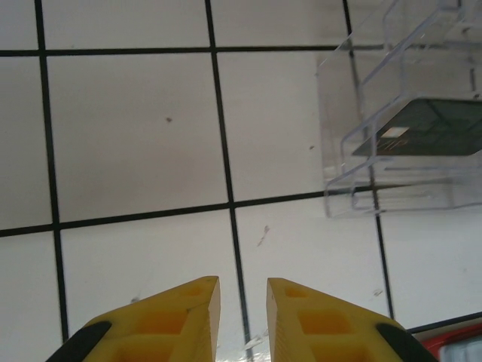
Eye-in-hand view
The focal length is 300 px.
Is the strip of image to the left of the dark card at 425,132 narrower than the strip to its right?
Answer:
No
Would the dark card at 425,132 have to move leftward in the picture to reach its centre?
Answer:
Yes
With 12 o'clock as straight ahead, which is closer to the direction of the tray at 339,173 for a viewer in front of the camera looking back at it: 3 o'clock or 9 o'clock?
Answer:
9 o'clock
